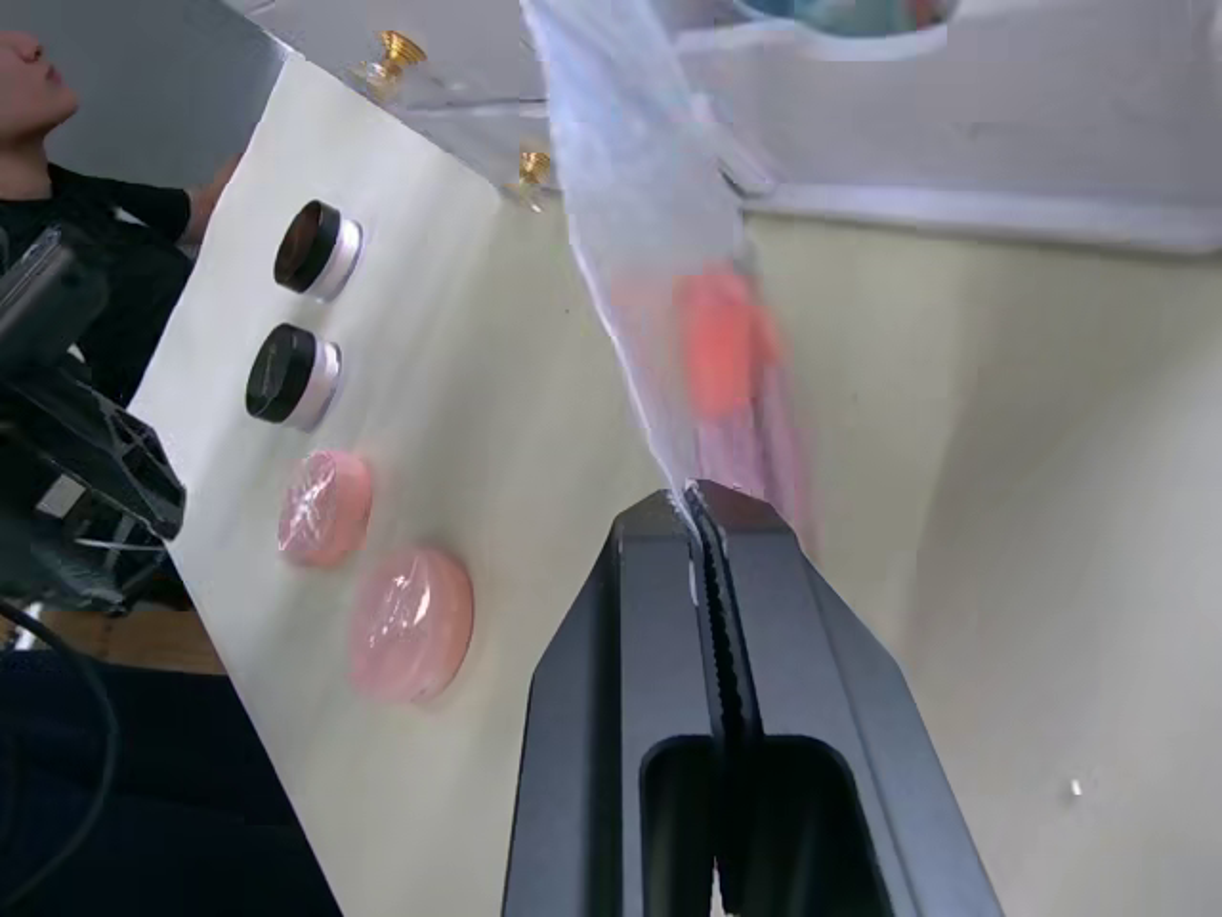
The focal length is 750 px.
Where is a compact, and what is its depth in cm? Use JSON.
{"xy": [294, 373], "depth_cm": 38.1}
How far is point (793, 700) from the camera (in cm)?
6.1
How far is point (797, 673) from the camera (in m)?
0.063
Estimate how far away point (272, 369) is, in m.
0.390
